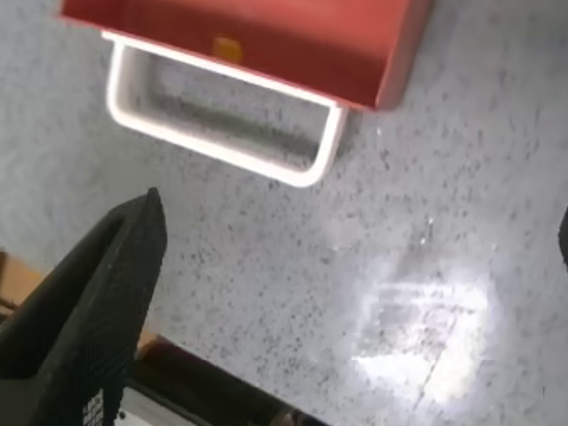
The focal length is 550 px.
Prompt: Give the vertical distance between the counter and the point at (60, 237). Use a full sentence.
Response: Relative to the counter, the height of the point at (60, 237) is 0 mm.

